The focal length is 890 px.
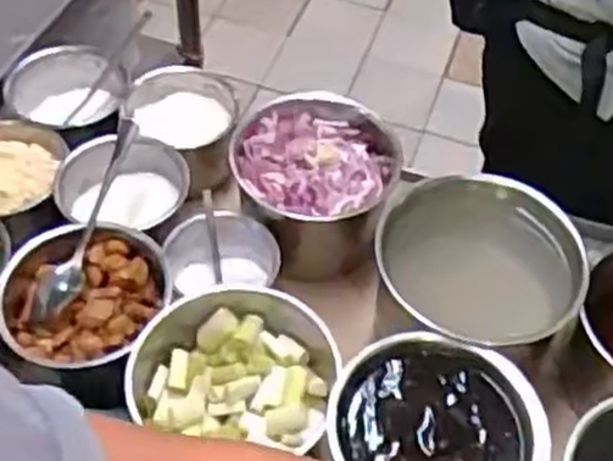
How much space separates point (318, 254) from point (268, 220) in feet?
0.189

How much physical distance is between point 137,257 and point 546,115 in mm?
449

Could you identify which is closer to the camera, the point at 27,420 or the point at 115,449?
the point at 27,420

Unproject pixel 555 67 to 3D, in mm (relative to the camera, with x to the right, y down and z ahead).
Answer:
(251, -165, 883)

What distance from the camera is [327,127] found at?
85.7 centimetres

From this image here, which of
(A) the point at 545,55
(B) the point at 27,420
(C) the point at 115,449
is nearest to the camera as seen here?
(B) the point at 27,420

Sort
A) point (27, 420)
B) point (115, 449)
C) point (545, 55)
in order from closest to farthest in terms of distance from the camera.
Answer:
point (27, 420)
point (115, 449)
point (545, 55)

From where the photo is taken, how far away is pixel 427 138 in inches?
79.49

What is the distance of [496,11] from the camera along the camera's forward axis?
91.1 cm

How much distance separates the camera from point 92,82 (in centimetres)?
95.0

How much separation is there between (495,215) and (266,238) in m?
0.206

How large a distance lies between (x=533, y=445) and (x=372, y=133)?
331mm

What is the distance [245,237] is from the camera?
0.798 m

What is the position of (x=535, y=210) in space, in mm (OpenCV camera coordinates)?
(200, -18, 773)

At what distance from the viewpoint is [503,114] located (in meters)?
0.964

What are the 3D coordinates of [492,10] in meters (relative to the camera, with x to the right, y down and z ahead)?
(0.197, -0.232, 0.919)

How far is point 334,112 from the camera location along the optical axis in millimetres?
861

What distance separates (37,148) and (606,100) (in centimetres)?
55.4

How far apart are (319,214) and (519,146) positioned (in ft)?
0.951

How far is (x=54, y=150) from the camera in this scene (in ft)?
2.779

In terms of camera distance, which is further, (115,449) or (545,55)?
(545,55)

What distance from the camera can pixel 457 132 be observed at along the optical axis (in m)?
1.982
